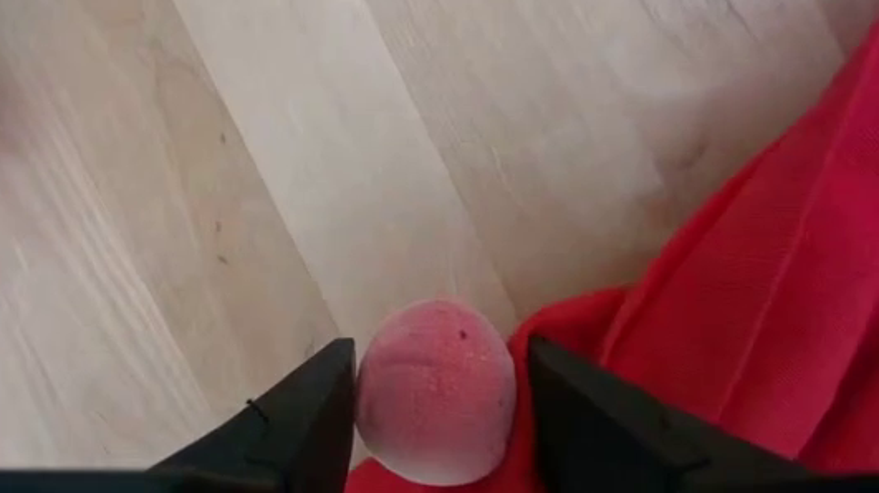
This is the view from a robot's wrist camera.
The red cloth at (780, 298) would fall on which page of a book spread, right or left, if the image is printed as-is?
Right.
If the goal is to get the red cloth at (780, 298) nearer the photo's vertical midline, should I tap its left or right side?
Right.
